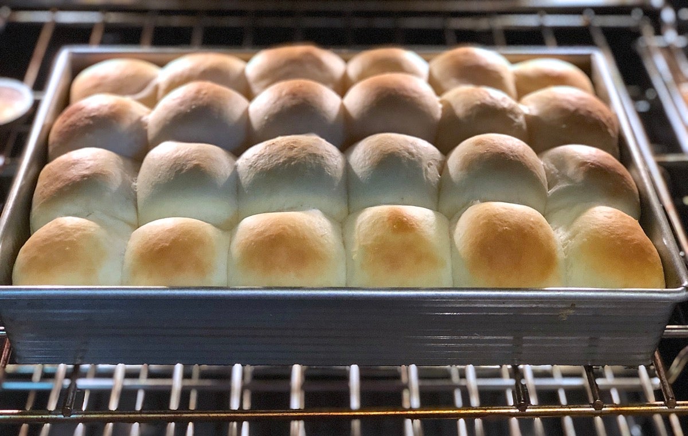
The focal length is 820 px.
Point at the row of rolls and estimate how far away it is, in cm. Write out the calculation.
Position in the image: (340, 215)
Endpoints: (32, 215), (639, 215)
Span in the image = 639 - 32 = 607 px
Physical span: about 31.2 cm
Depth = focal length * physical span / span in the image = 820 * 31.2 / 607 = 42.1 cm
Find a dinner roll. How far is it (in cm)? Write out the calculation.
Position in the image: (286, 251)
Endpoints: (230, 252), (343, 250)
Span in the image = sqrt((343 - 230)^2 + (252 - 250)^2) = 113 px
Physical span: about 5.5 cm
Depth = focal length * physical span / span in the image = 820 * 5.5 / 113 = 39.9 cm
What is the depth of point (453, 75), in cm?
49.5
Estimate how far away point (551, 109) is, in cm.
47.2
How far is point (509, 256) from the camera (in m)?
0.398
